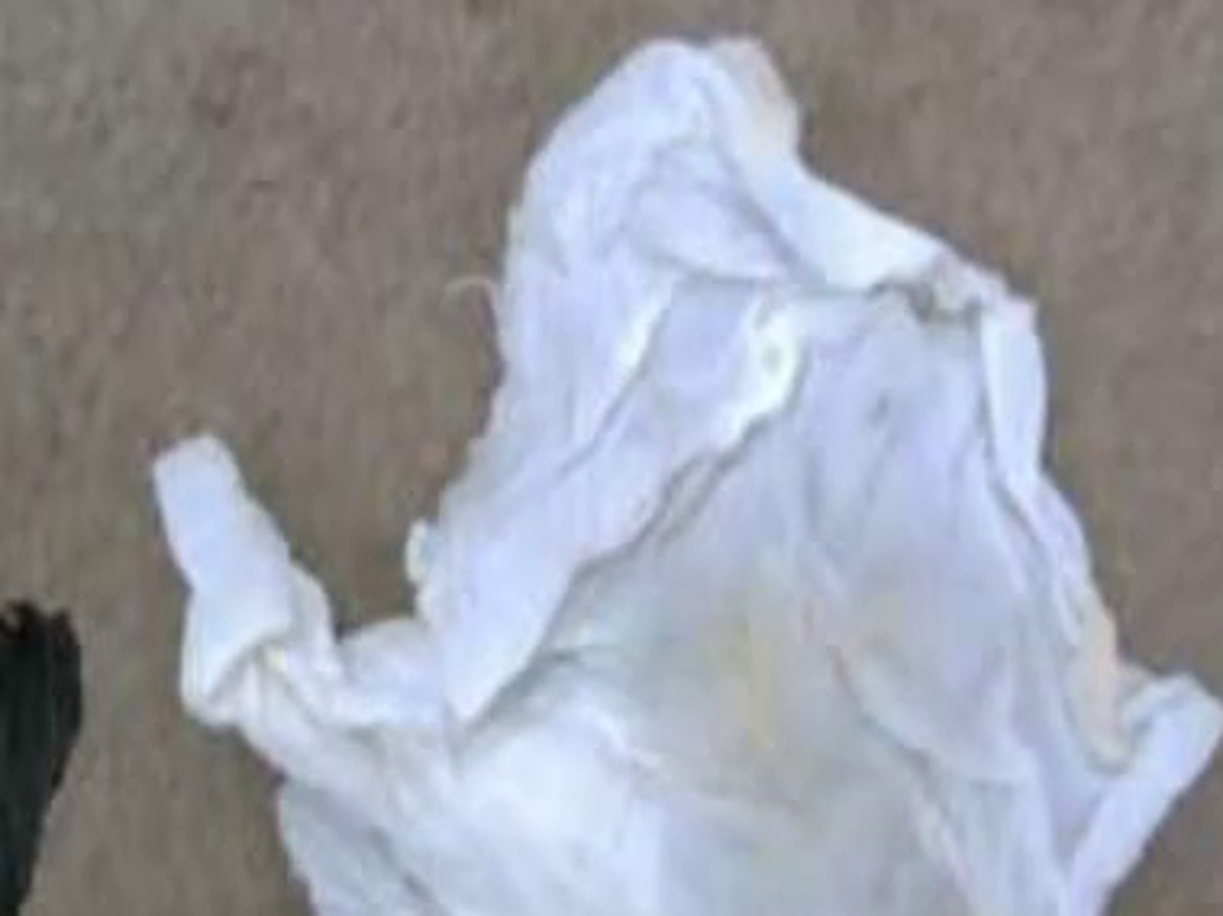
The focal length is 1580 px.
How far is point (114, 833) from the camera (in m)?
0.186
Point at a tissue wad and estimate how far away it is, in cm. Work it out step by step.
Location: (692, 717)
Opposite edges: (160, 460), (1125, 880)
Size in the image = sqrt((1125 - 160)^2 + (880 - 460)^2) = 1052 px
Actual size ≈ 11.8 cm
Depth = focal length * actual size / size in the image = 1580 * 11.8 / 1052 = 17.7 cm
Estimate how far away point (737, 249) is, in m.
0.183
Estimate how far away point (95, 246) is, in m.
0.196
